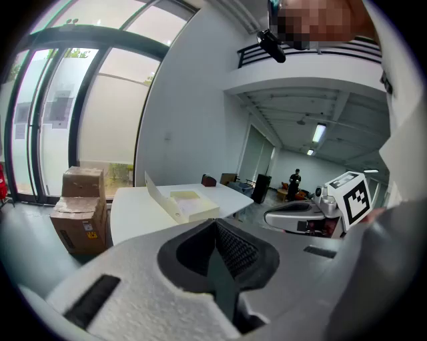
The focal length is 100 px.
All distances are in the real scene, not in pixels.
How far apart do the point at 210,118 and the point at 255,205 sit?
110.26 inches

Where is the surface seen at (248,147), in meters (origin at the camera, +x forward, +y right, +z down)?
(2.927, 1.051, -0.691)

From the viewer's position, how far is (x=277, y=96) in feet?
5.184

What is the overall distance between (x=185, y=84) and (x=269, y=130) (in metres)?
3.209

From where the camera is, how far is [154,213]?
1.667 ft

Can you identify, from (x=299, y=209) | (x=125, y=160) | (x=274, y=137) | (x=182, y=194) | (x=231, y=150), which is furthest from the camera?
(x=274, y=137)

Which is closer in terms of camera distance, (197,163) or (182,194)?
(182,194)

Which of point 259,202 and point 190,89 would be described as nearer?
point 190,89

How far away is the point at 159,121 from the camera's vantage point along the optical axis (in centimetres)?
113.3

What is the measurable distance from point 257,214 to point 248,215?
0.922 feet

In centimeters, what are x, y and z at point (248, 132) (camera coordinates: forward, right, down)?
(250.2, 89.9, -99.3)

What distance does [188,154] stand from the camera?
5.135ft

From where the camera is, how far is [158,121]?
1.120 meters

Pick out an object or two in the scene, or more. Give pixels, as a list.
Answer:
- person [294,183]

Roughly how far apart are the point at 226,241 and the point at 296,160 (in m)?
5.807

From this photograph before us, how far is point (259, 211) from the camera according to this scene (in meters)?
2.685

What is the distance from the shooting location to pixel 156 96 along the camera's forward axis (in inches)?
39.04

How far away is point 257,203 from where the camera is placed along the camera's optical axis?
10.580ft
